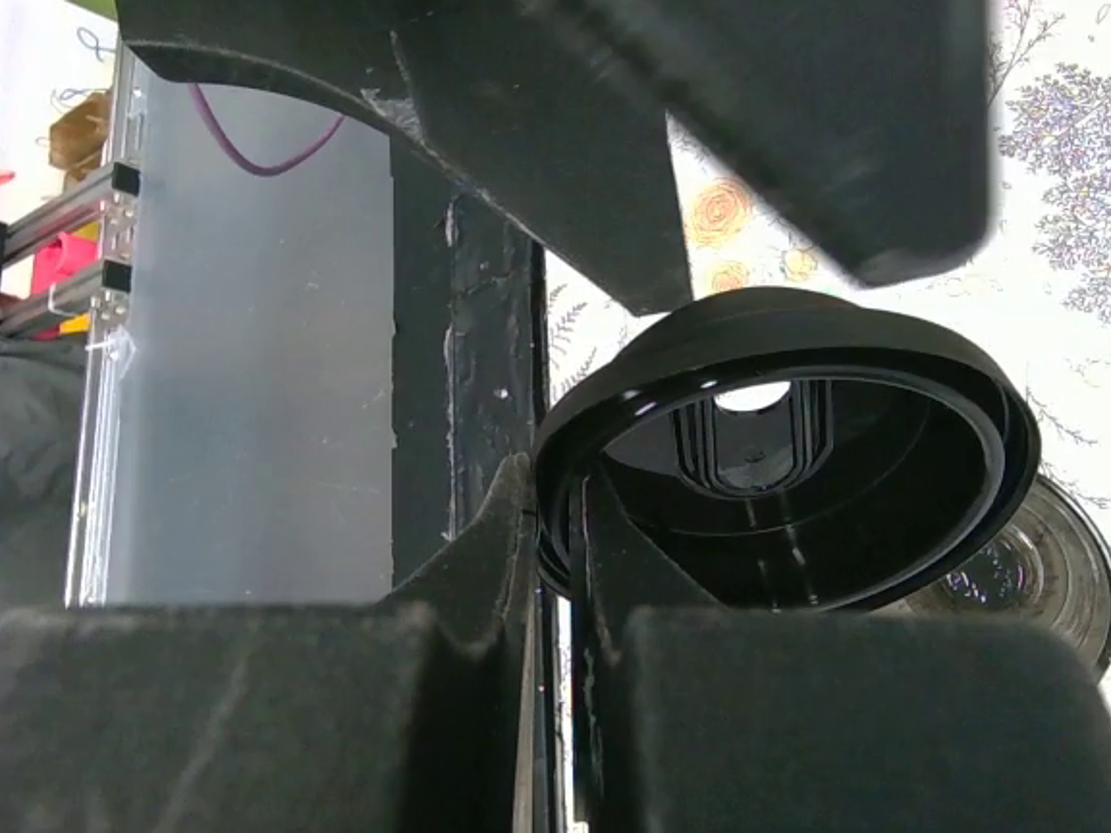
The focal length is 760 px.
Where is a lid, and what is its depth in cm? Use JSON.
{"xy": [841, 494], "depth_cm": 16.7}
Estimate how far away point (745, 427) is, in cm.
15.3
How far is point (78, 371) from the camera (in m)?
0.815
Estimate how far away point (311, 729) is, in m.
0.031
